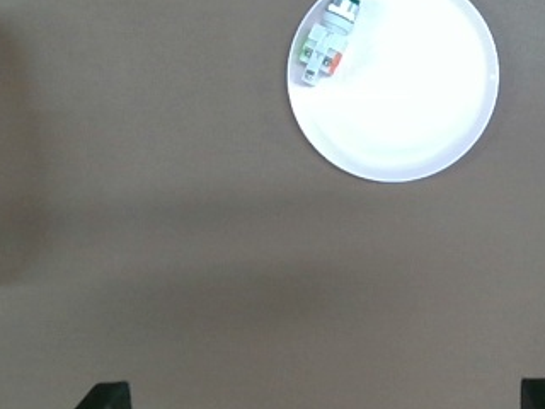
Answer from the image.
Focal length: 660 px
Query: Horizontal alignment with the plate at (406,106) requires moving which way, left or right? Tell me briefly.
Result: In this image, the plate at (406,106) sits on the gripper's right.
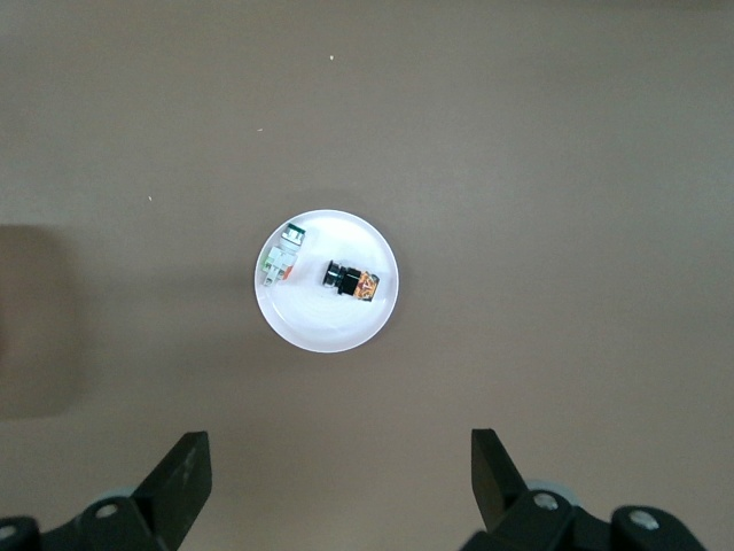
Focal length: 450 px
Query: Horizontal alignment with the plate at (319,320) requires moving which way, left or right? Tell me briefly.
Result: In this image, the plate at (319,320) sits on the gripper's left.
